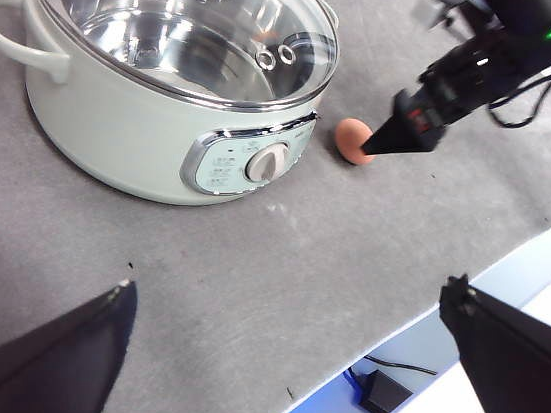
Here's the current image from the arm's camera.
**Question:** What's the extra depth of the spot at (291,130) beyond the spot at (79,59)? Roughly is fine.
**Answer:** ~6 cm

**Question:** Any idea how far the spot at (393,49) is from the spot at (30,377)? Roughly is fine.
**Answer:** ~73 cm

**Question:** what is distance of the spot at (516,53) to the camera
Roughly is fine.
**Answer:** ~36 cm

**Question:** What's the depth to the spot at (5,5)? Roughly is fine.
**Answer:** ~31 cm

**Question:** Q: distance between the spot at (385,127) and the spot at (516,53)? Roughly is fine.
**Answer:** ~14 cm

